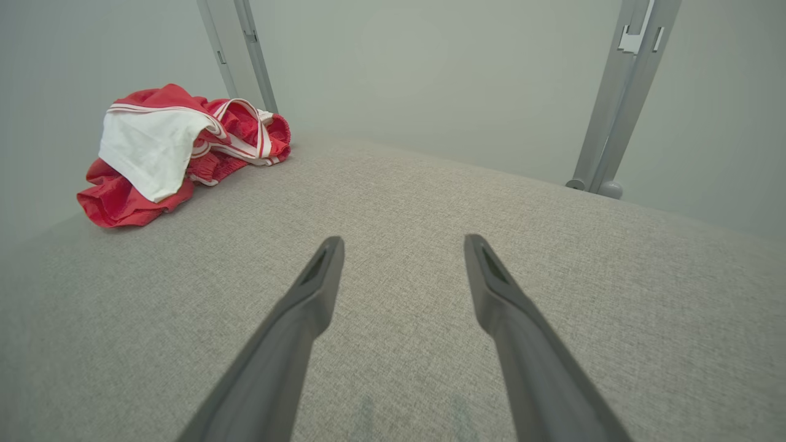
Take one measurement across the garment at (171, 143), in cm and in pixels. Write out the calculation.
True span ~ 20.2 cm
Opposite edges: (90, 181), (252, 106)
Apparent span = sqrt((252 - 90)**2 + (181 - 106)**2) = 179 px
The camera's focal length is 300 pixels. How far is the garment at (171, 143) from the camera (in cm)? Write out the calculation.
Depth = focal length * true span / apparent span = 300 * 20.2 / 179 = 33.9 cm
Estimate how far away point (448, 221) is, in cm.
27.5
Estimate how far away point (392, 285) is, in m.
0.22
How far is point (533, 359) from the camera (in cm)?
6.6
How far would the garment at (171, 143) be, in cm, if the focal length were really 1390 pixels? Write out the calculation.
Depth = focal length * true span / apparent span = 1390 * 20.2 / 179 = 156.9 cm
